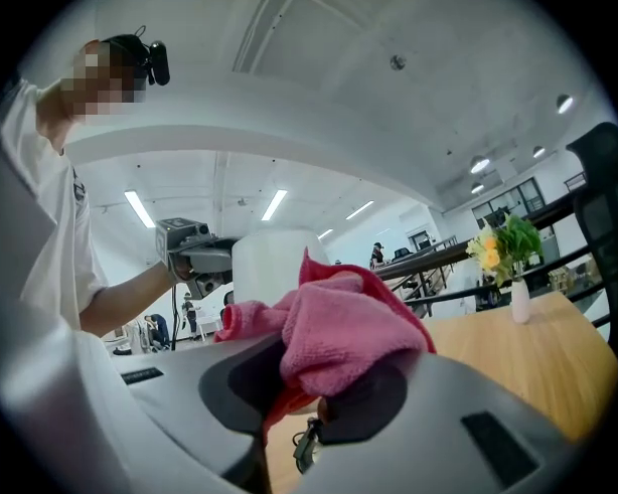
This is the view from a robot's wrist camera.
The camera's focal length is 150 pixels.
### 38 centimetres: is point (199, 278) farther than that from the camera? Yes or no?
no

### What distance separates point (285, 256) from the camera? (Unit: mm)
It's 145 millimetres away.

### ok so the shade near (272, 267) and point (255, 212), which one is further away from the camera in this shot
Point (255, 212) is further away.

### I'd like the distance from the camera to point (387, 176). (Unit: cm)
About 191.7 centimetres from the camera.

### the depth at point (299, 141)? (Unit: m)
About 1.109 metres from the camera.

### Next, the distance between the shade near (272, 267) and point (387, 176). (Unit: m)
Estimated: 2.344 metres.

